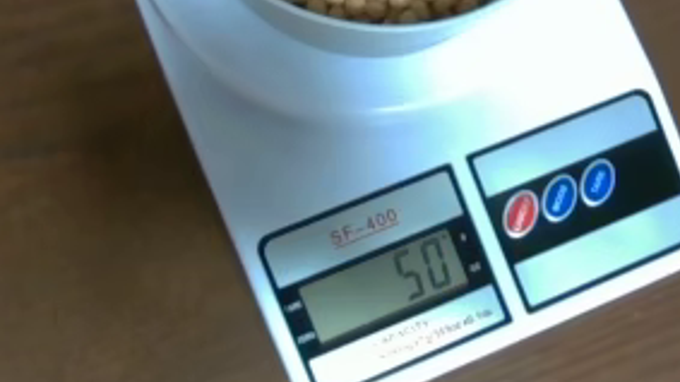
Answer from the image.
Would tapping the white scale at pixel (443, 227) from the left move it closer to the middle of the image? Answer: no
If a spotlight crossed the photo starting at the right edge, would it light the white scale at pixel (443, 227) before or after lighting the centre? Answer: before
